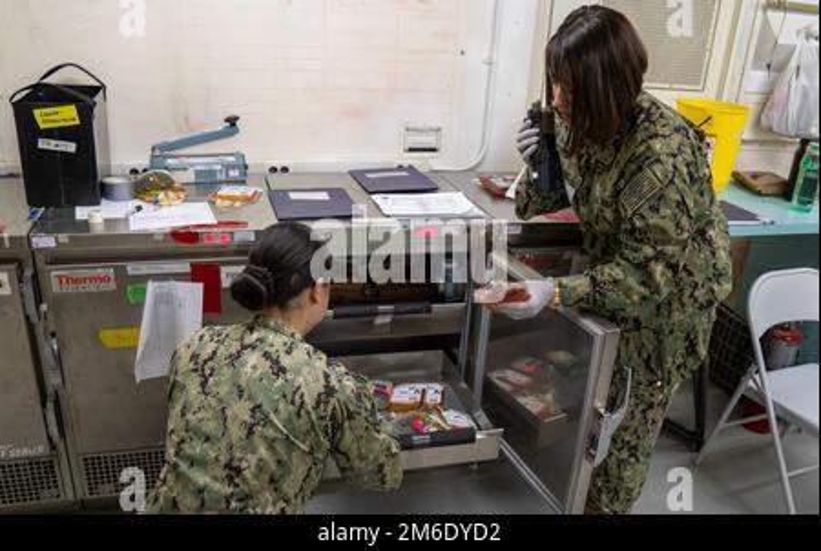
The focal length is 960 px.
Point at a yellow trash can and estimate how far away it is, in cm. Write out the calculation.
Position in the image: (719, 134)
Endpoints: (708, 101), (728, 183)
Apparent size = √((728 - 708)² + (183 - 101)²) = 84 px
Actual size ≈ 25.8 cm
Distance = focal length · actual size / apparent size = 960 · 25.8 / 84 = 294.9 cm
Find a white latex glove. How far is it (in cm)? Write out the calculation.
Position in the image: (519, 309)
Endpoints: (477, 301), (553, 296)
Apparent size = √((553 - 477)² + (301 - 296)²) = 76 px
Actual size ≈ 18.3 cm
Distance = focal length · actual size / apparent size = 960 · 18.3 / 76 = 231.2 cm
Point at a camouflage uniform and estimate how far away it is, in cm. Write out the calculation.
Position in the image: (644, 269)
Endpoints: (626, 509), (644, 93)
Apparent size = √((644 - 626)² + (509 - 93)²) = 416 px
Actual size ≈ 98.0 cm
Distance = focal length · actual size / apparent size = 960 · 98.0 / 416 = 226.2 cm
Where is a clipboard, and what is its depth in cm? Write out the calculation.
Position in the image: (393, 181)
Endpoints: (351, 176), (438, 187)
Apparent size = √((438 - 351)² + (187 - 176)²) = 88 px
Actual size ≈ 26.5 cm
Distance = focal length · actual size / apparent size = 960 · 26.5 / 88 = 289.1 cm
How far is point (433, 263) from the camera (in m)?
2.719
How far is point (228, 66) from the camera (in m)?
2.844
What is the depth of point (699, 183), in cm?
222.2
